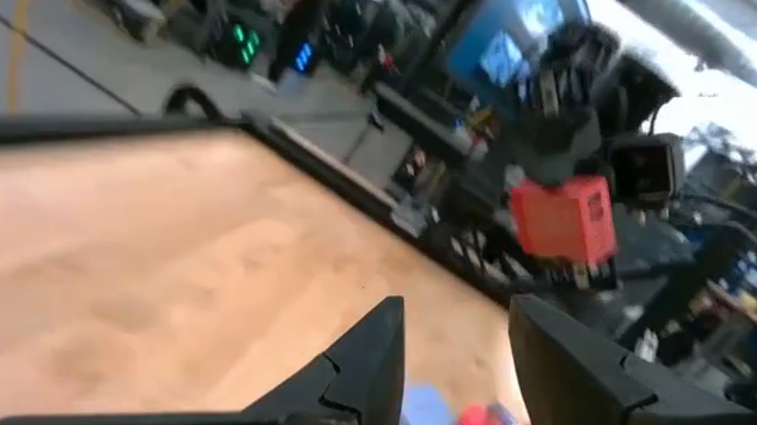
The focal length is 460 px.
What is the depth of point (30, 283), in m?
0.272
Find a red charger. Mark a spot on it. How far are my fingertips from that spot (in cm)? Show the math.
Where the fingertips would meet: pixel (455, 310), depth ≈ 11.0 cm
Red charger: pixel (564, 217), depth ≈ 28.5 cm
Forward = object depth − fingertip depth = 28.5 − 11.0 = 17.5 cm
Right of the fingertips ≈ 8.5 cm
Down from the fingertips ≈ -2.8 cm
Total distance = √(forward² + right² + down²) = √(17.5² + 8.5² + (-2.8)²) = 19.7 cm
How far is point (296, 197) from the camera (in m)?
0.620
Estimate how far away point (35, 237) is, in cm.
30.3
